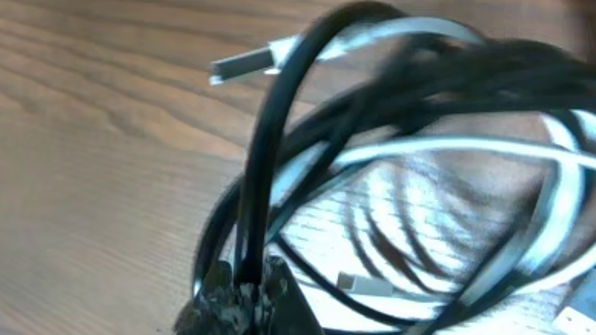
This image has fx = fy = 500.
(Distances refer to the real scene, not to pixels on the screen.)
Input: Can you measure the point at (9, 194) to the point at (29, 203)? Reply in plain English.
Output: Best guess: 0.022 meters.
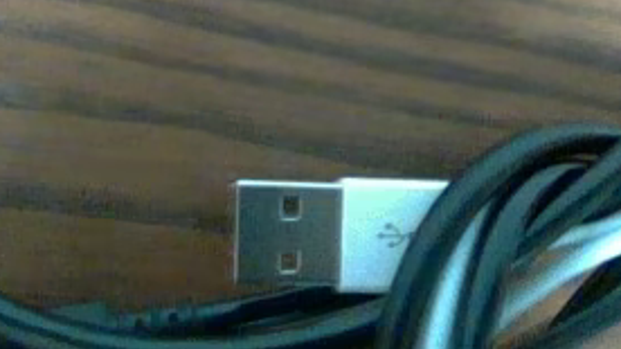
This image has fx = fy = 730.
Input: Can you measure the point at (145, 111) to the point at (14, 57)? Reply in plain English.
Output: Best guess: 0.016 meters.
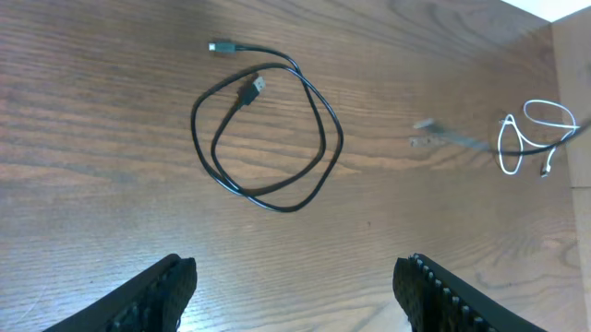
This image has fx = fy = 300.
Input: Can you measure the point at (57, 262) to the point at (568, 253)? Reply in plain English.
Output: Best guess: 0.932 meters.
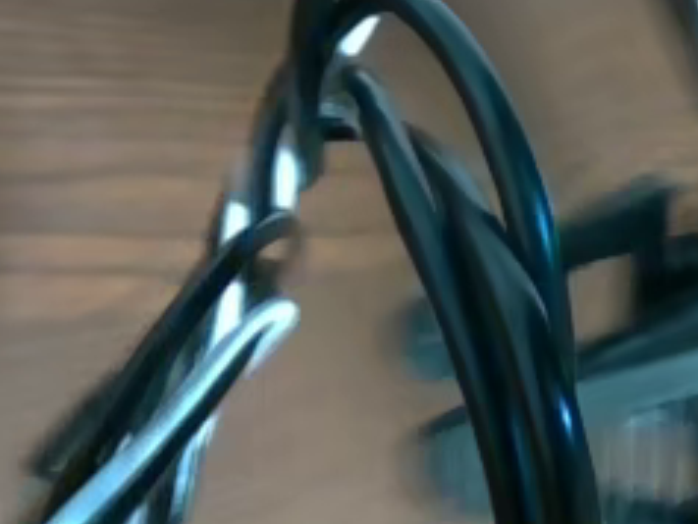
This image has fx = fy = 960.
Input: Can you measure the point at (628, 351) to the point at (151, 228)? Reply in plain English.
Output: Best guess: 0.259 meters.
